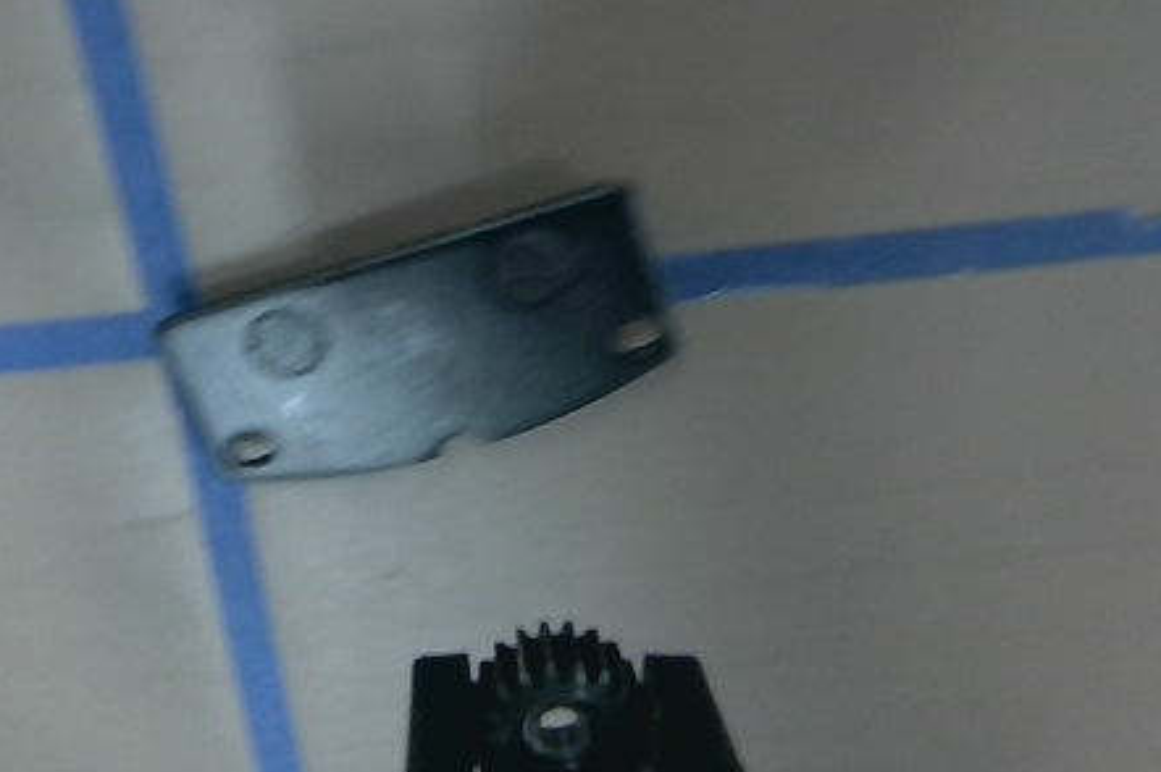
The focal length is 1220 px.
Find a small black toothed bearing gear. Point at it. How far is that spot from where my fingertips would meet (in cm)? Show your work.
Where the fingertips would meet: pixel (555, 730), depth ≈ 16.0 cm
Small black toothed bearing gear: pixel (563, 697), depth ≈ 14.4 cm
Forward = object depth - fingertip depth = 14.4 - 16.0 = -1.6 cm
Right of the fingertips ≈ 0.0 cm
Down from the fingertips ≈ -1.0 cm
Straight-line distance = √(forward² + right² + down²) = √((-1.6)² + 0.0² + (-1.0)²) = 1.9 cm
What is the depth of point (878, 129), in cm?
21.3
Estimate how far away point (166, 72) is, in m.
0.206
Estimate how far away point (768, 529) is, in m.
0.242
